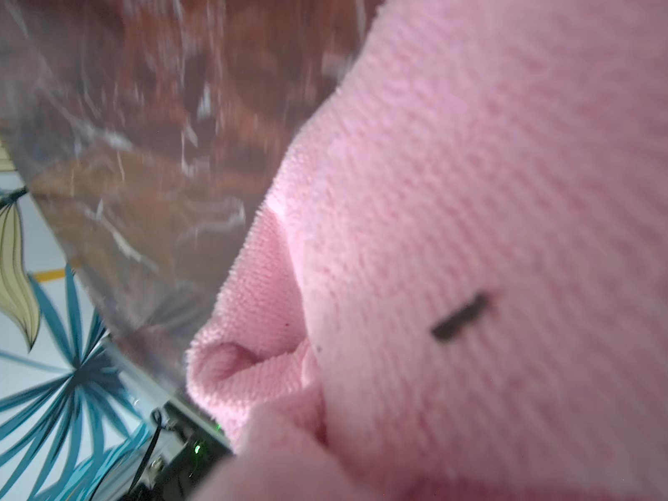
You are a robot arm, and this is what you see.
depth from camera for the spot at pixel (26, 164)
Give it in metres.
0.342 metres
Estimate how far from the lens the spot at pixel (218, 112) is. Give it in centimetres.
13.5 centimetres
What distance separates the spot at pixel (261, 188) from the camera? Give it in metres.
0.141 metres
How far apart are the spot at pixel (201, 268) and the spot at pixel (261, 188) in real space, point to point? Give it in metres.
0.103 metres
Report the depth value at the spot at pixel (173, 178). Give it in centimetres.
18.1 centimetres
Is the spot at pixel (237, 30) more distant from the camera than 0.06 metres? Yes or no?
yes
